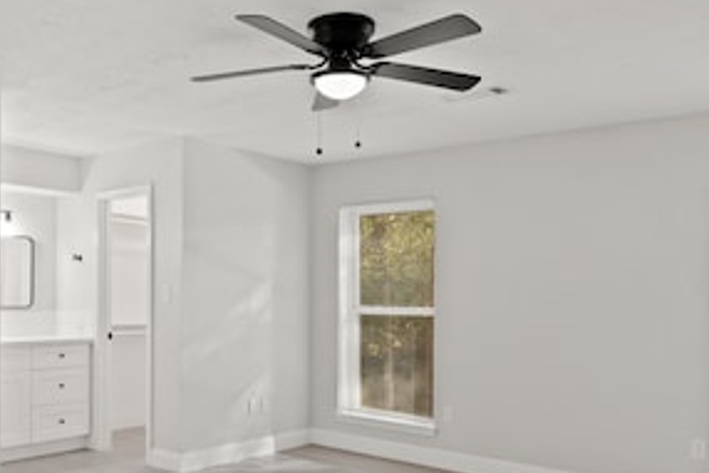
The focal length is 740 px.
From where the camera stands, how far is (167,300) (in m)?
5.39

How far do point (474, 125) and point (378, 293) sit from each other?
70.3 inches

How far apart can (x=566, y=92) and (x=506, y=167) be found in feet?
4.03

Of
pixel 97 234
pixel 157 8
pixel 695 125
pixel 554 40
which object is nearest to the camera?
pixel 157 8

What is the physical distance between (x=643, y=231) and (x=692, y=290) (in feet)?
1.55

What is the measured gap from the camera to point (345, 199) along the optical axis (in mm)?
6438

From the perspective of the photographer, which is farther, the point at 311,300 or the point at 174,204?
the point at 311,300

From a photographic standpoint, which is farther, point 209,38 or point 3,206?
point 3,206

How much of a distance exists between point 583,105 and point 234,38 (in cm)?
230

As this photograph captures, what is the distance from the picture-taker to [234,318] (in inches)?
226

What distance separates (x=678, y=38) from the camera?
361 cm

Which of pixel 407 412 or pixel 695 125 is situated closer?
pixel 695 125

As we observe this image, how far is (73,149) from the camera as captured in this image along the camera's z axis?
18.8 ft

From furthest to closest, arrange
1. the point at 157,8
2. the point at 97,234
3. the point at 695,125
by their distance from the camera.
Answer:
the point at 97,234, the point at 695,125, the point at 157,8

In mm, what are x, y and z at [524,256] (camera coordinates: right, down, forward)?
(1165, 163, 5502)

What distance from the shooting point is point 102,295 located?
19.4 feet

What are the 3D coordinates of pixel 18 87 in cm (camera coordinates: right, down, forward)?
(-193, -85, 407)

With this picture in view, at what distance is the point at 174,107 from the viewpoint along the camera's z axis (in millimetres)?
4566

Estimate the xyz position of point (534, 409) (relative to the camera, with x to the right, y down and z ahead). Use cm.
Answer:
(123, 124, 535)

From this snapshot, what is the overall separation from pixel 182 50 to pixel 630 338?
3.38 m

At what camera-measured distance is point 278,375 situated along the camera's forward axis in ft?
20.2

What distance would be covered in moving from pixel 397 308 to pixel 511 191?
133 centimetres

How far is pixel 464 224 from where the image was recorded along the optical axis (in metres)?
5.78
